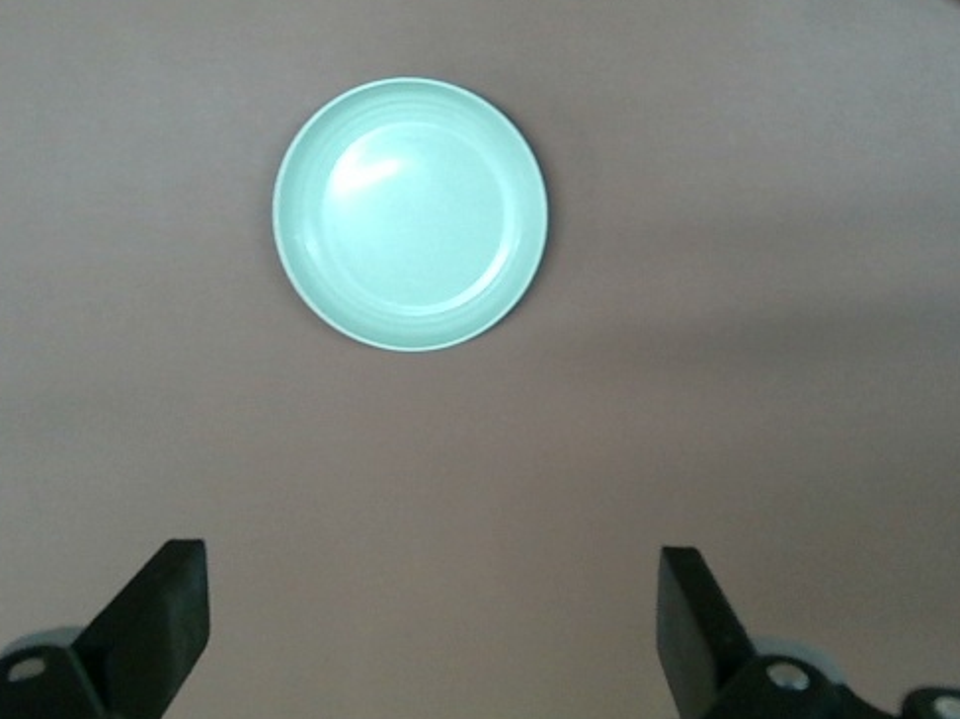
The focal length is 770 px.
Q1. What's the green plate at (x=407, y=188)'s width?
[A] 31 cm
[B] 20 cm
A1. [B] 20 cm

